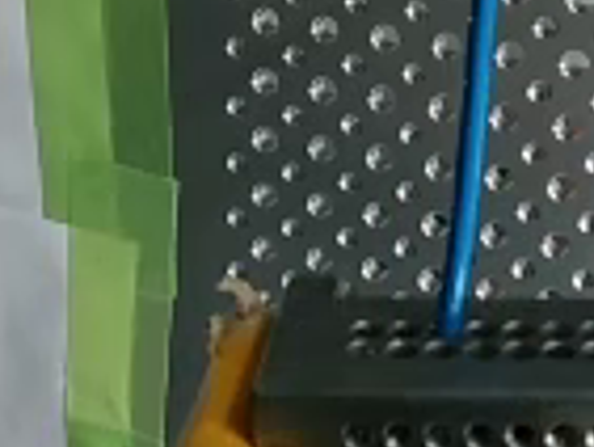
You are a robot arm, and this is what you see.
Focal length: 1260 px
Q1. For this image, is the camera closer to the spot at (271,153) or not, when compared with the spot at (120,444)? Return a boolean.
A1. true

Q2. For this image, is the camera closer to the spot at (254,69) or not, when compared with the spot at (35,356)? Return a boolean.
A2. true

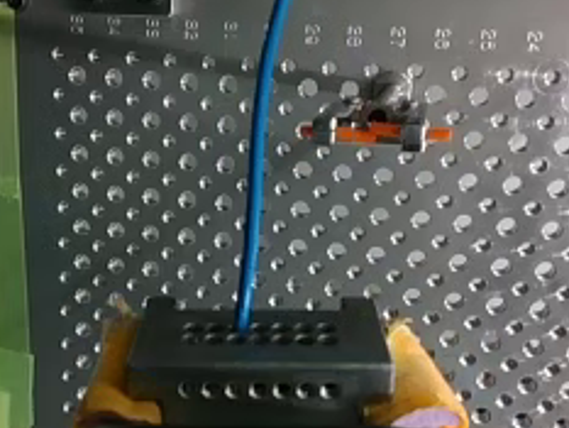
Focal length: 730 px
Q3. For this image, is the camera closer to the clip at pixel (374,128) or not, when compared with the spot at (501,294)? Return a boolean.
A3. true

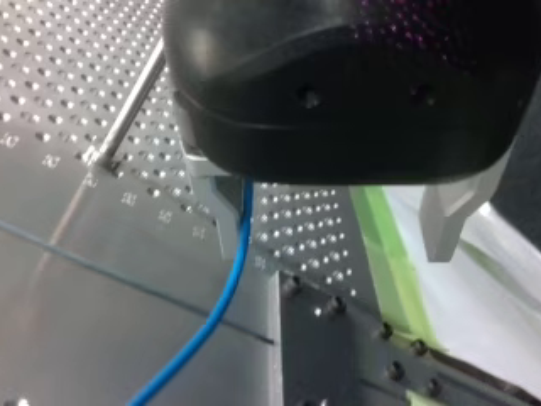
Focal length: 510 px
Q4. For this image, is the camera closer to the table at pixel (38,254) or not, when compared with the post at pixel (129,109)? Return a boolean.
A4. true

